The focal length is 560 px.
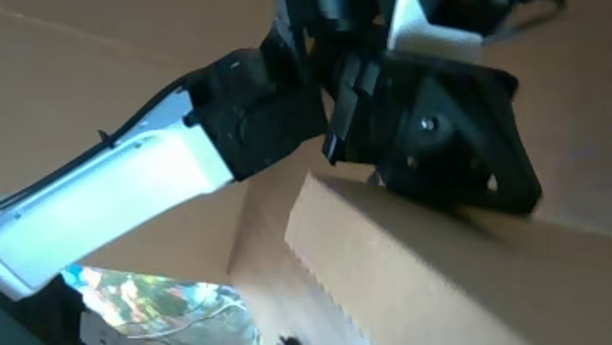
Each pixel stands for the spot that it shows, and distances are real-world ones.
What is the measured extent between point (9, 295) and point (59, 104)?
64.0cm

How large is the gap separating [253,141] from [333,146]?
0.07 metres

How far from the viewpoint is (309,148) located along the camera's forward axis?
2.862ft

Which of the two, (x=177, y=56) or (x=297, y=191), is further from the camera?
(x=177, y=56)

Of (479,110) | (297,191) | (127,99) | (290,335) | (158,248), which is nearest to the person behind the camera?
(479,110)

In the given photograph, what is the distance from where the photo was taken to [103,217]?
0.37 m

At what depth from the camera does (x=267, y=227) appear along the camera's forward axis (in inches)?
38.06

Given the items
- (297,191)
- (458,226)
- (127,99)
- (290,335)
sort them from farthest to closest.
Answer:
(127,99), (297,191), (290,335), (458,226)

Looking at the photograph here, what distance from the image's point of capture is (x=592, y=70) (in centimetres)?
44.4

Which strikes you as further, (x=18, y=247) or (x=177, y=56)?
(x=177, y=56)

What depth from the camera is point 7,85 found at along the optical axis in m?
0.90

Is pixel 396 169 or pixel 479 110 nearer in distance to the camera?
pixel 479 110

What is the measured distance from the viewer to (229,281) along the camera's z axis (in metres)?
1.12

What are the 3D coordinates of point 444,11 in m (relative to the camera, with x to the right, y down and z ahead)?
(0.065, -0.075, 0.277)

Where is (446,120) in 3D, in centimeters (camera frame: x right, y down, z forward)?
(6.8, -2.5, 28.1)

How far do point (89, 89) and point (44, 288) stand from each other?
608 mm

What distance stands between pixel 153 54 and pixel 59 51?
0.499 ft

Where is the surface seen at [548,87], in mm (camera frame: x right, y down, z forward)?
(197, -68, 478)

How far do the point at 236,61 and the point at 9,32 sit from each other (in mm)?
679

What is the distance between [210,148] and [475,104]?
0.17m

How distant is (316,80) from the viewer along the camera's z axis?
0.35 m

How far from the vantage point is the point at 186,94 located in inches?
14.58

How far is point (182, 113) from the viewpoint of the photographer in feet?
1.17
